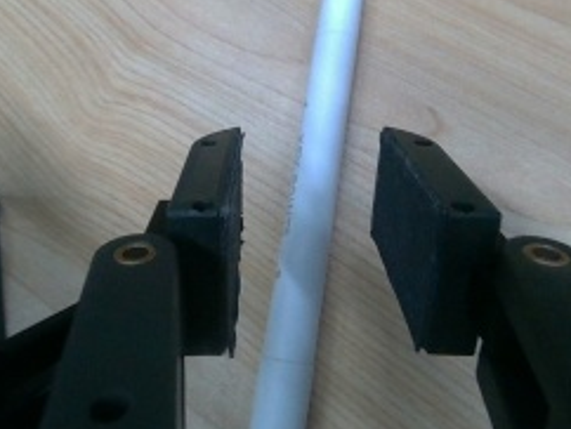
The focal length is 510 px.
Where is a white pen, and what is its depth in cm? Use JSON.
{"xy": [279, 404], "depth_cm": 11.5}
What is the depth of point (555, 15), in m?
0.157
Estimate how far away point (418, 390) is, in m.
0.122
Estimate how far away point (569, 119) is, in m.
0.144
